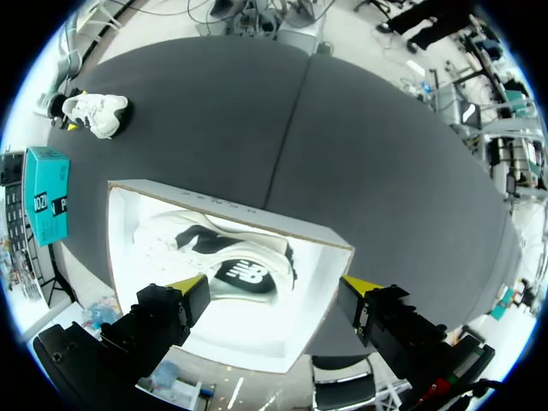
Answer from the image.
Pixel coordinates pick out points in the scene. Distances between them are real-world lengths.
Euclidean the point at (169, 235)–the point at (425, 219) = 508 mm.
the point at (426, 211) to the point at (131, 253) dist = 651 mm.
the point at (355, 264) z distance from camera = 317 mm.
